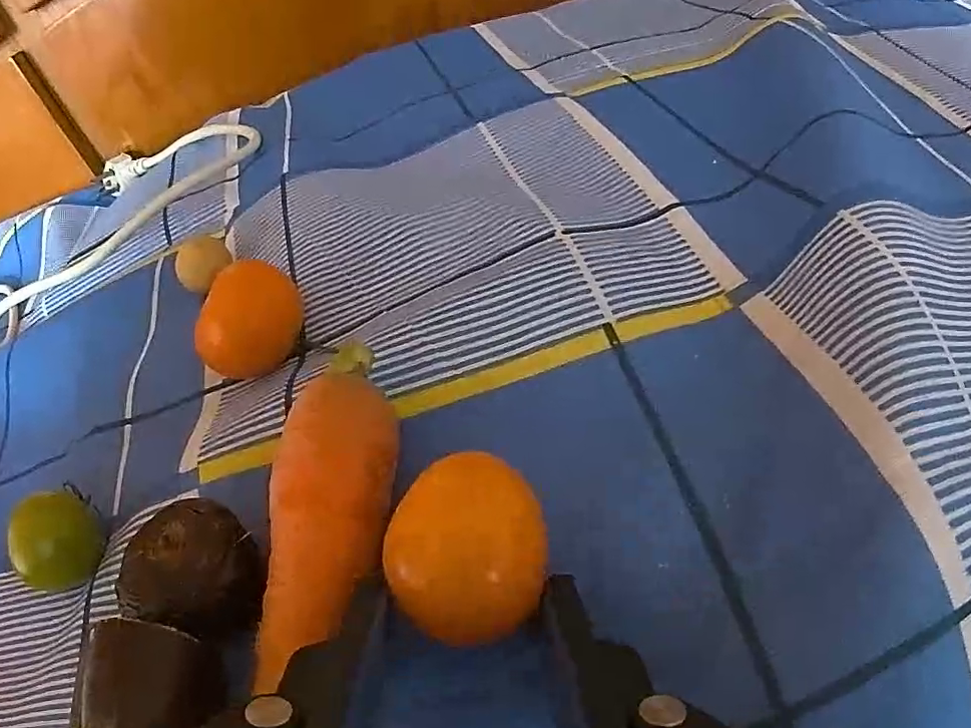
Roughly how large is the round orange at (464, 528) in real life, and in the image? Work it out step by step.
Physical span ≈ 3.8 cm
Edges: (464, 452), (464, 645)
Span in the image = 645 − 452 = 193 px
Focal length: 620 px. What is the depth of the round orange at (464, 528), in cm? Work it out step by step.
Distance = focal length × physical span / span in the image = 620 × 3.8 / 193 = 12.2 cm
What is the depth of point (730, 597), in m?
0.11
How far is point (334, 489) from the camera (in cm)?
13.4
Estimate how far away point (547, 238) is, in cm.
19.8
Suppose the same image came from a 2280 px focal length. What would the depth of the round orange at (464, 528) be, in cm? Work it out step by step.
Distance = focal length × physical span / span in the image = 2280 × 3.8 / 193 = 44.9 cm
